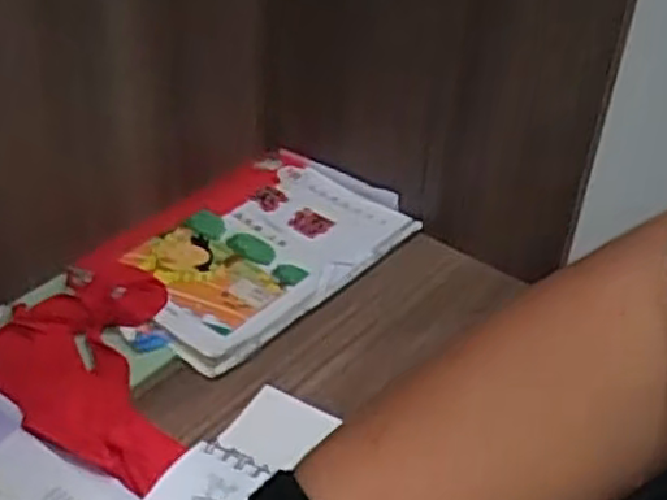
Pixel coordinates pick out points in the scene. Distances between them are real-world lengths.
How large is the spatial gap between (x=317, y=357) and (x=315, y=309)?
0.155ft

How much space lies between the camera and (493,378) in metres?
0.325

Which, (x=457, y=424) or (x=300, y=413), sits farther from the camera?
(x=300, y=413)

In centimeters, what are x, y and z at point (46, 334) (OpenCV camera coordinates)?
(-22.4, 6.6, 70.9)

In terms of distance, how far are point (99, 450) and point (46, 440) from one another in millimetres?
36

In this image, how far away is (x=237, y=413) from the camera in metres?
0.678

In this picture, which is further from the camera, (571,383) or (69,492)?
(69,492)

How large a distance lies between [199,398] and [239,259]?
0.491ft

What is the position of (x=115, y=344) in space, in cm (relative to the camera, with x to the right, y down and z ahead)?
(-17.1, 7.4, 71.3)

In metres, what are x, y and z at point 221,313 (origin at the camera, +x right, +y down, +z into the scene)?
(-0.091, 0.052, 0.748)

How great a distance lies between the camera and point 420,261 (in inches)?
31.87

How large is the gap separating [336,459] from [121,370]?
38.7cm

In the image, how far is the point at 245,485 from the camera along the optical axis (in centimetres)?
61.1

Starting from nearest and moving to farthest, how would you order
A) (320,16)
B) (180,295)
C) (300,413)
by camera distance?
(300,413), (180,295), (320,16)

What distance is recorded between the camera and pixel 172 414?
67.5cm

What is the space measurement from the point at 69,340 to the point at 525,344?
18.46 inches

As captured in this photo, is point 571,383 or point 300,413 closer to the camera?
point 571,383

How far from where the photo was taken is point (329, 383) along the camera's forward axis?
712 mm

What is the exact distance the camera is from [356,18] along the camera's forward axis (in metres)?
0.906

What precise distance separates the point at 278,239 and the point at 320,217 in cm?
5.6

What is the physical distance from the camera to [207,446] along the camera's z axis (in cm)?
63.6

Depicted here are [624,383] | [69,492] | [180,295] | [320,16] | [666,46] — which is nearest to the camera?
[624,383]

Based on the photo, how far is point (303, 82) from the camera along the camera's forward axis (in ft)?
3.360
